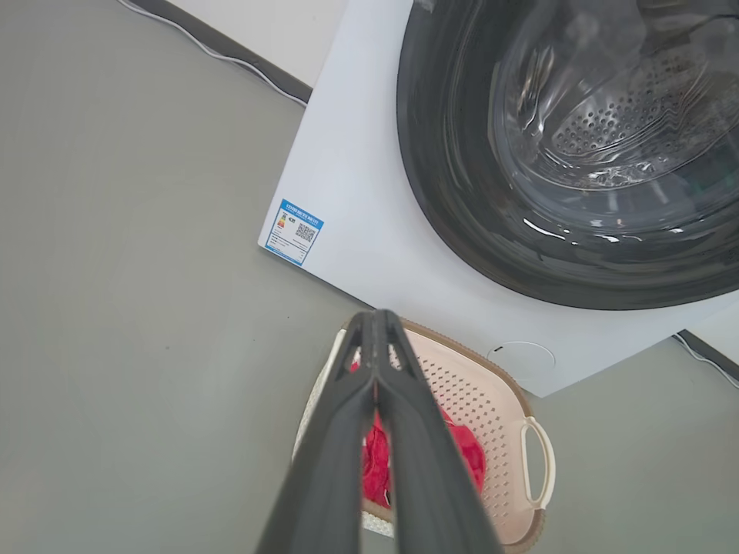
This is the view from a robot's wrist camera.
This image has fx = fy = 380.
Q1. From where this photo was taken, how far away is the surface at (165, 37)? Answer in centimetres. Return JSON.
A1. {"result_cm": 89.9}

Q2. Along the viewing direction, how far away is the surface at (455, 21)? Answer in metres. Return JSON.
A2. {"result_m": 0.380}

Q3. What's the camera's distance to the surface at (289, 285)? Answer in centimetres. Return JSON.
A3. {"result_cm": 66.1}

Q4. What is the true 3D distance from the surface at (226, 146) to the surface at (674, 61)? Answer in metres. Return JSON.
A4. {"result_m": 0.735}

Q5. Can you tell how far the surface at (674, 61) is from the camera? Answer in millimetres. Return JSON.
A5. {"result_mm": 393}

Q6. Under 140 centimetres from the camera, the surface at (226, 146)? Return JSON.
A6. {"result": true}

